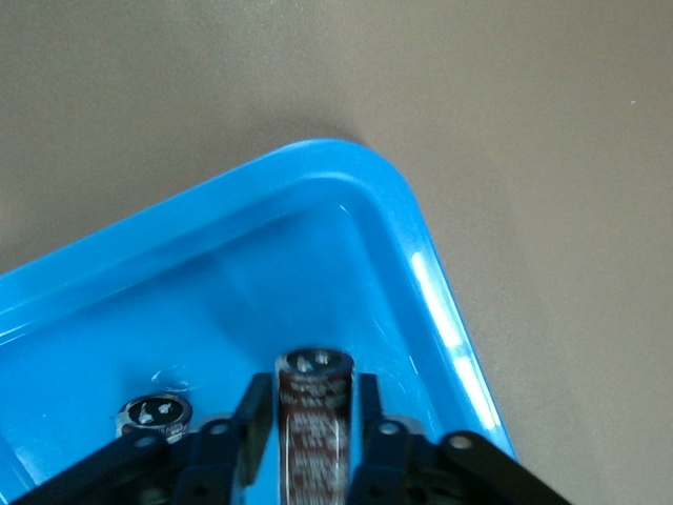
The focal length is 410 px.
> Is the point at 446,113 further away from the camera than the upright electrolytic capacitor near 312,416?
Yes
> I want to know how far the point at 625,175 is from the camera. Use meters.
0.177 meters
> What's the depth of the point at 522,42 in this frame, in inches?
6.5 inches
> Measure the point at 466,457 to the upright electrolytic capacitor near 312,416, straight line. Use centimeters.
5.7 centimeters
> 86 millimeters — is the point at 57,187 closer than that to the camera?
No
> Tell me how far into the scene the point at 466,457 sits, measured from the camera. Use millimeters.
103 millimeters
